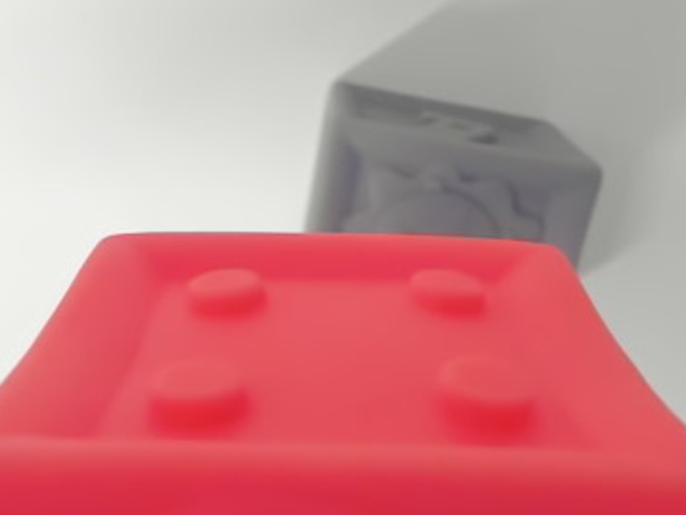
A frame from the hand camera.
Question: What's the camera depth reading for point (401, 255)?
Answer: Roughly 102 millimetres from the viewpoint.

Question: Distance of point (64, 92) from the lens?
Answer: I'd say 236 millimetres.

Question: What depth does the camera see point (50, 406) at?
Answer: About 73 millimetres from the camera.

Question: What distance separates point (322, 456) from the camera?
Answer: Somewhere near 68 millimetres.

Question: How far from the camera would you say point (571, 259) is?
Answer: That's 194 millimetres.

